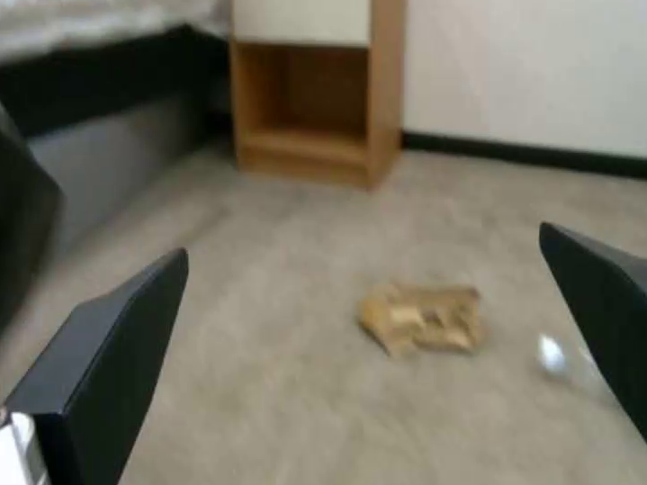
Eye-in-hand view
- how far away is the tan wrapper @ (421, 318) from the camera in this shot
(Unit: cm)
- It's 64.7 centimetres away.
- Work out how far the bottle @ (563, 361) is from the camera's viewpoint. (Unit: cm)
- 57.7 centimetres, roughly.
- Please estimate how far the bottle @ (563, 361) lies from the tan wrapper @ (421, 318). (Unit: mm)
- approx 188 millimetres
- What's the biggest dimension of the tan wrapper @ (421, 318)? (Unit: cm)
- Looks like 17.6 centimetres.
